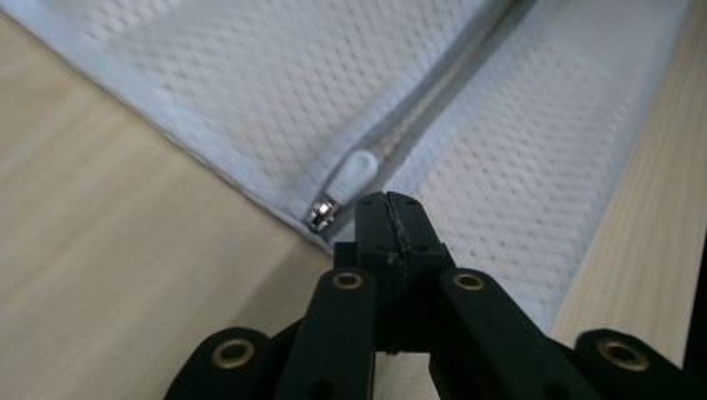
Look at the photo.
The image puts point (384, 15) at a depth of 169 millimetres.
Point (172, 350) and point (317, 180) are 71 millimetres apart.
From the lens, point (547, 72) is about 174 millimetres away.
